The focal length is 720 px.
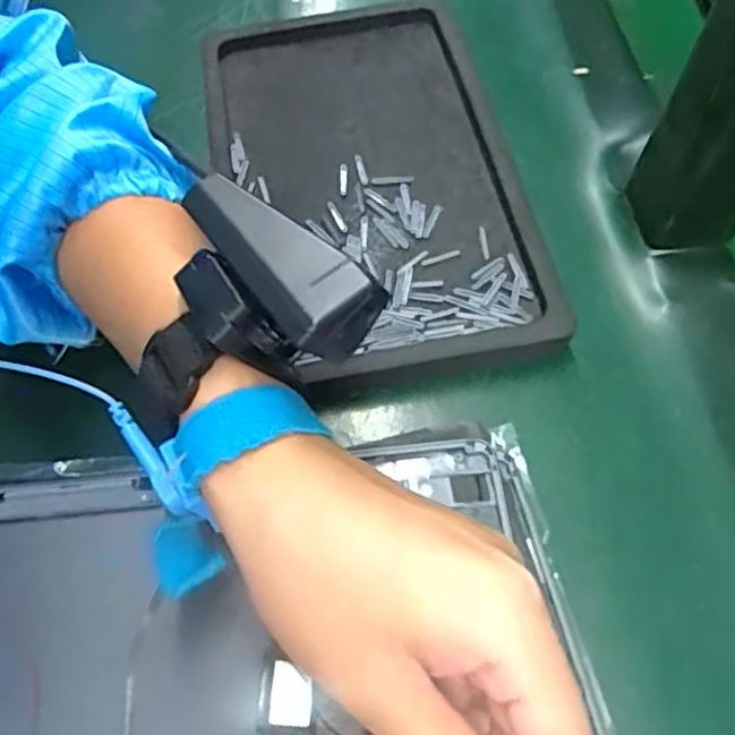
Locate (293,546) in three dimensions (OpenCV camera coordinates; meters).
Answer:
(-0.020, 0.047, 0.199)

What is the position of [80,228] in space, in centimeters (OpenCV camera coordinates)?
(-10.7, -5.2, 25.9)

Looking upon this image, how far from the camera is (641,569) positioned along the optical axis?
0.987 ft

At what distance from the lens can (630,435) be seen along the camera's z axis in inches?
12.79

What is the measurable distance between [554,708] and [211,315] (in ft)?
0.449

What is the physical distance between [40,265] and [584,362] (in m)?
0.239

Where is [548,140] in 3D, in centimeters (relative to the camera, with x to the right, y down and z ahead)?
(10.4, -13.2, 40.7)

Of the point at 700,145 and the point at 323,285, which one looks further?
the point at 700,145

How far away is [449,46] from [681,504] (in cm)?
27.7

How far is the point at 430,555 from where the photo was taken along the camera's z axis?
0.198 metres

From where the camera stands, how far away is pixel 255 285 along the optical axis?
0.210 meters

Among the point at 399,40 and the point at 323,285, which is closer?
the point at 323,285

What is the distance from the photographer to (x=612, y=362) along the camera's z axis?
13.39 inches

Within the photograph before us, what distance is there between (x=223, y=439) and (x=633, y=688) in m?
0.187

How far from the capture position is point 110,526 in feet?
0.926

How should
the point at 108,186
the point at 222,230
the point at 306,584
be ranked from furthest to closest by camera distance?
the point at 108,186 → the point at 222,230 → the point at 306,584

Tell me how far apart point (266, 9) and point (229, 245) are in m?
0.325

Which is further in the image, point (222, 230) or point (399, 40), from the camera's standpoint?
point (399, 40)

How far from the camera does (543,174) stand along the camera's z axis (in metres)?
0.396

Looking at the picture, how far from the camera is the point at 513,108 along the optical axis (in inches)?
16.69

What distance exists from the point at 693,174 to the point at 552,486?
0.149 metres

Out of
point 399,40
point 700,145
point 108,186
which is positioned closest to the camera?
point 108,186

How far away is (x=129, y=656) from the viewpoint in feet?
0.867
